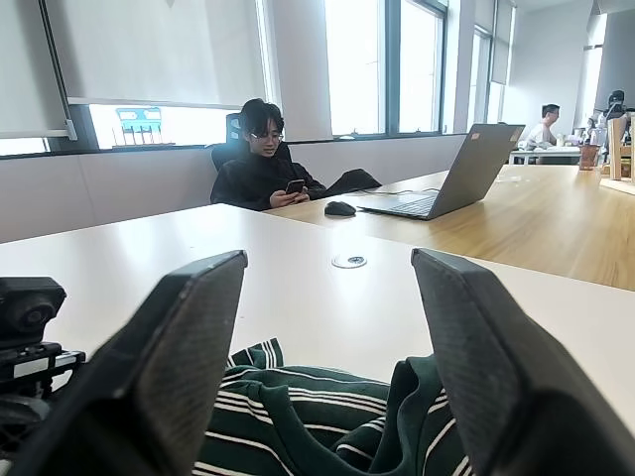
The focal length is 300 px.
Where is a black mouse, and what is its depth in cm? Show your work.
Pixel: (338, 208)
Edge pixels: (326, 207), (355, 210)
Size in the image = √((355 - 326)² + (210 - 207)²) = 29 px
Physical size ≈ 8.9 cm
Depth = focal length × physical size / size in the image = 300 × 8.9 / 29 = 92.1 cm
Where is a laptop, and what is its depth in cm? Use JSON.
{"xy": [494, 141], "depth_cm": 75.2}
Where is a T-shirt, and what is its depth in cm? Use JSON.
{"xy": [283, 420], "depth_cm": 17.4}
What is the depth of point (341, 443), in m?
0.168
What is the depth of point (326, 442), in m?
0.177
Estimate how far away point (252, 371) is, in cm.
23.4
